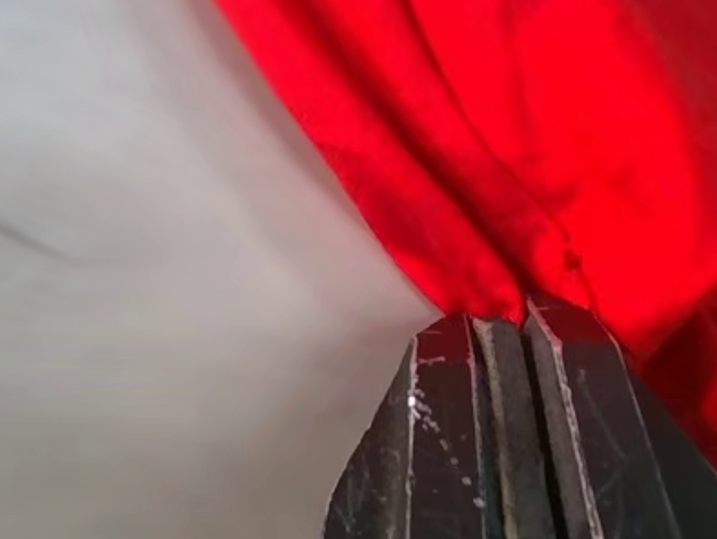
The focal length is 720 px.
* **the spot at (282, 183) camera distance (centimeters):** 10.6
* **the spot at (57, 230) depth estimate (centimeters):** 9.3
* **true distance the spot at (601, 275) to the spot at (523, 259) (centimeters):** 1.1
